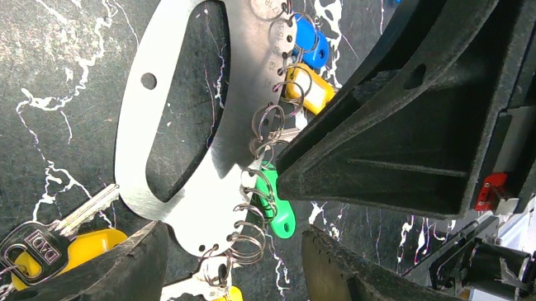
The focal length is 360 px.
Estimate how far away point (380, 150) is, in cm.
14.4
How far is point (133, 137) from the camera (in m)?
0.163
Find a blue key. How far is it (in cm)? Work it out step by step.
Pixel: (307, 34)
Edges: (301, 16), (321, 66)
Apparent size = √((321 - 301)² + (66 - 16)²) = 54 px
True size ≈ 3.4 cm
Depth = focal length × true size / apparent size = 360 × 3.4 / 54 = 22.7 cm
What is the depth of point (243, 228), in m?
0.215
